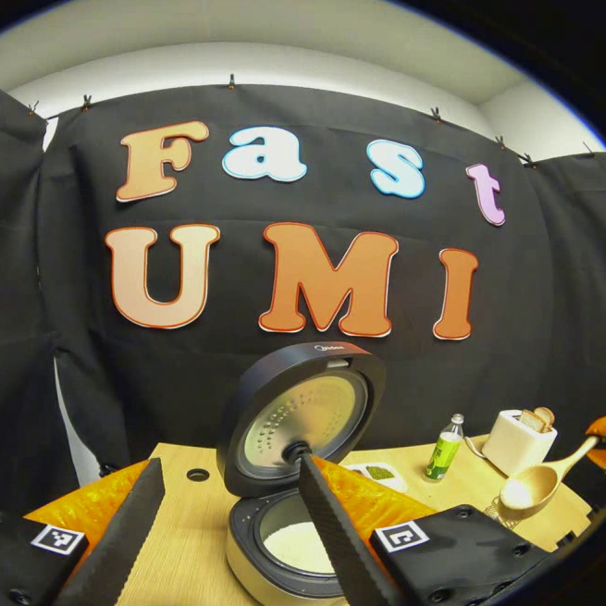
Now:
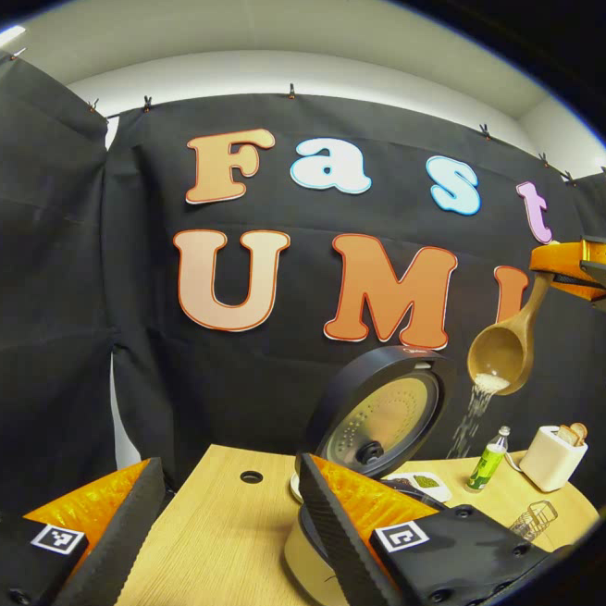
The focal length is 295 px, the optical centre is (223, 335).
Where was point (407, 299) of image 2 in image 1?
[345, 286]
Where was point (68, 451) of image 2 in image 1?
[21, 457]
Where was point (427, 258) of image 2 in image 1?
[366, 244]
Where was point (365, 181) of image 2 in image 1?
[301, 168]
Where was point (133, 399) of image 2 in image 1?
[80, 401]
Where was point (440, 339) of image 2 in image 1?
[383, 325]
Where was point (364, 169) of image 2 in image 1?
[300, 156]
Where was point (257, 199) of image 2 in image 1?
[188, 193]
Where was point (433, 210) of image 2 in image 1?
[372, 194]
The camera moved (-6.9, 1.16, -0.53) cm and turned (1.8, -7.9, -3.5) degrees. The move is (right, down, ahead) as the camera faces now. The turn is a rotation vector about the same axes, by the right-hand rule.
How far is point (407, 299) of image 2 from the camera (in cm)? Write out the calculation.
Match in image 1: (345, 286)
Lens distortion: too large to triangulate
Estimated depth: about 67.2 cm
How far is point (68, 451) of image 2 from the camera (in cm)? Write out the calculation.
Match in image 1: (21, 457)
Lens distortion: too large to triangulate
Estimated depth: about 73.6 cm
